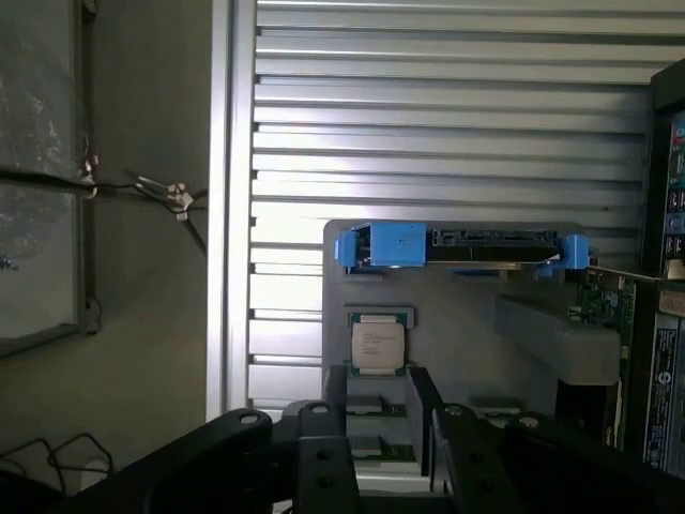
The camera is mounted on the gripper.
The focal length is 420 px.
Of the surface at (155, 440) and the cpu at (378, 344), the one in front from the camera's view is the cpu at (378, 344).
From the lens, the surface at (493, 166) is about 35.4 cm away.
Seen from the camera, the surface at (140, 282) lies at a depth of 119.1 cm.
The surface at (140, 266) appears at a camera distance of 118.9 cm.
